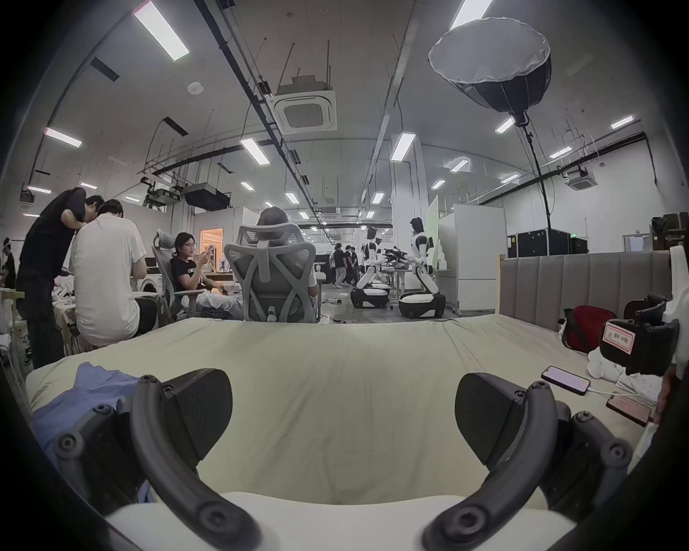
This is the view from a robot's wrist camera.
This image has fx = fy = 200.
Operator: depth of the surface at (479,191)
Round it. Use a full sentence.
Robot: Looking through the camera, the surface at (479,191) is about 6.40 m away.
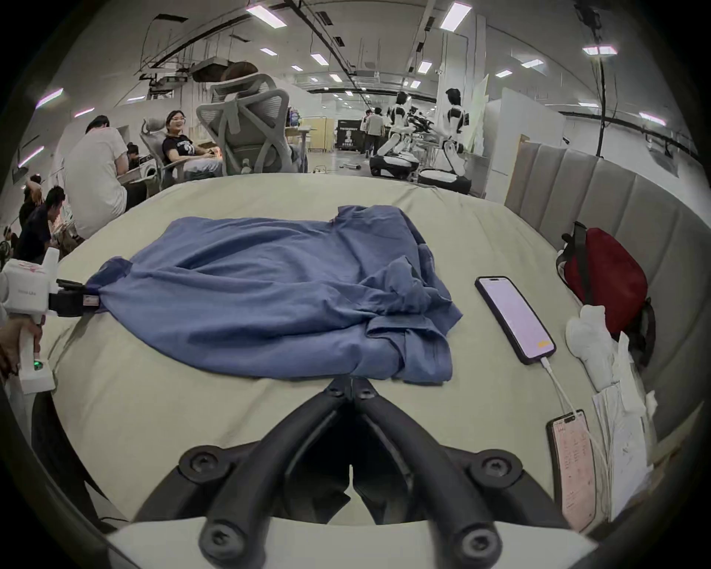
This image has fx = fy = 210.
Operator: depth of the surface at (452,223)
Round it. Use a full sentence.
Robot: Looking through the camera, the surface at (452,223) is about 0.50 m away.
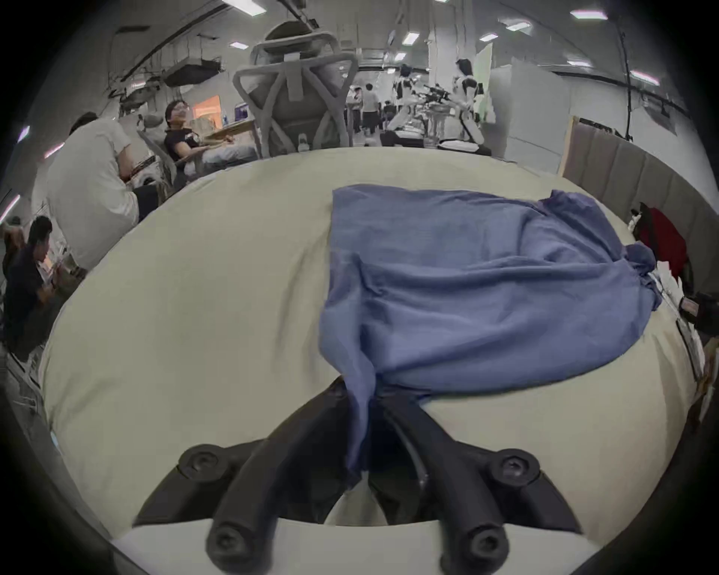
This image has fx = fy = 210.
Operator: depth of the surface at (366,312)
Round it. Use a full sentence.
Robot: Looking through the camera, the surface at (366,312) is about 0.15 m away.
